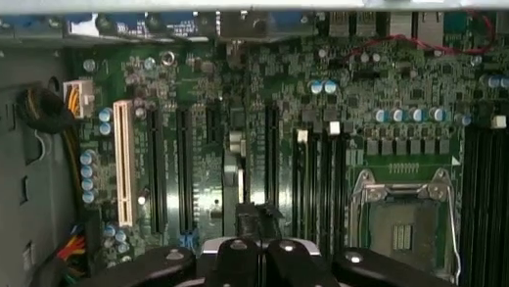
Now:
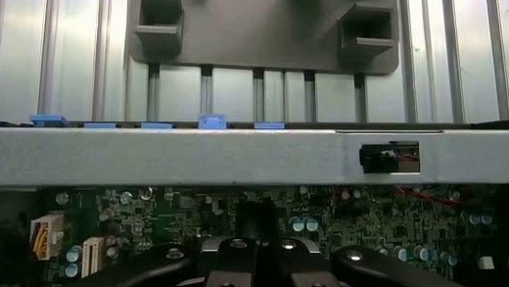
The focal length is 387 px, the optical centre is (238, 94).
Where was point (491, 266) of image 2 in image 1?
[504, 125]
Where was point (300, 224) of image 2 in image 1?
[319, 86]
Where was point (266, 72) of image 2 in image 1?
out of view
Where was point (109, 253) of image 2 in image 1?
[137, 113]
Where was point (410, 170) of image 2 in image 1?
out of view
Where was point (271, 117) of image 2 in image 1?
out of view
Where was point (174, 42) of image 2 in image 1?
out of view
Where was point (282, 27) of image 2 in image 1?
out of view
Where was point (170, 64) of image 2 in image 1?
out of view
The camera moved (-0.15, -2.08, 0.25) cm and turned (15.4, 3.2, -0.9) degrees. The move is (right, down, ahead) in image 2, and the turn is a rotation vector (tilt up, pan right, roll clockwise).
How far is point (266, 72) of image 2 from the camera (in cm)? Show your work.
In image 1: out of view, so can't triangulate
Depth ≈ 29.9 cm
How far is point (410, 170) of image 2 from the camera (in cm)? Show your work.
In image 1: out of view, so can't triangulate
Depth ≈ 12.2 cm
